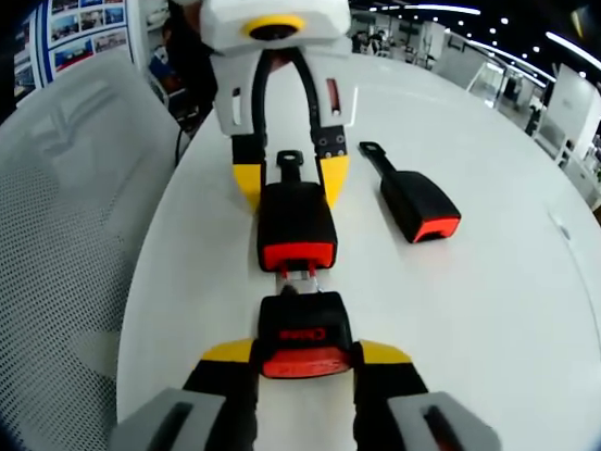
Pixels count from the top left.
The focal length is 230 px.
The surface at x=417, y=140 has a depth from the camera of 29.8 cm.
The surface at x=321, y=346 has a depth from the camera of 10.0 cm.
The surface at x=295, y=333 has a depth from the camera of 10.4 cm.
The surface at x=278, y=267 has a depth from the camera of 14.6 cm.
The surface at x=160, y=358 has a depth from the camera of 10.8 cm.
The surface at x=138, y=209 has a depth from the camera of 19.7 cm.
